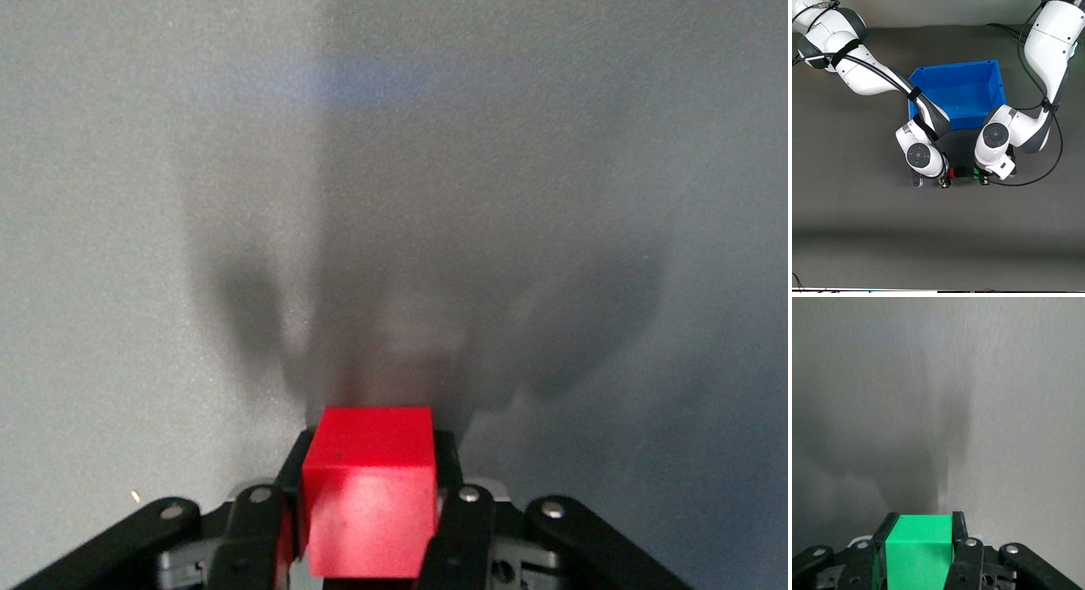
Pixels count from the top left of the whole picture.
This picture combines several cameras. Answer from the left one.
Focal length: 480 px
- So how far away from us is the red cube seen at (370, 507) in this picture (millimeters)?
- 116 mm or so.
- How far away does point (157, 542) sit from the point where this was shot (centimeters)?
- About 10.0 cm.
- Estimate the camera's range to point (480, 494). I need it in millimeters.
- 116 mm or so.
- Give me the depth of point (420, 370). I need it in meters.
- I'd estimate 0.148 m.
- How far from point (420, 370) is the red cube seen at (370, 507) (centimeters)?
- Straight line: 4.5 cm.
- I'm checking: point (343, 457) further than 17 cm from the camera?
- Nope.
